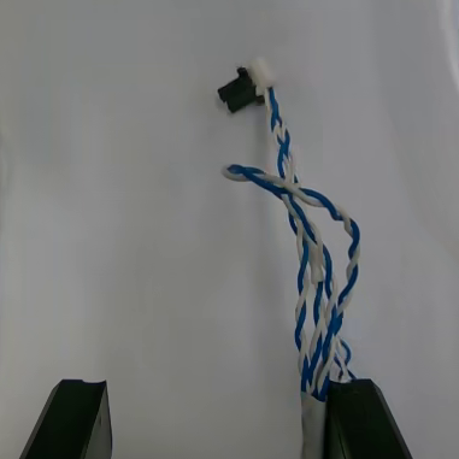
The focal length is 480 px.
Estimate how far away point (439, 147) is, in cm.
14.1
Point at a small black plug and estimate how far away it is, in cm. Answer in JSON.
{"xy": [243, 89], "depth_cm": 13.7}
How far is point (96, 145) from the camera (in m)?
0.145
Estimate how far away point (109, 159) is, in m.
0.146
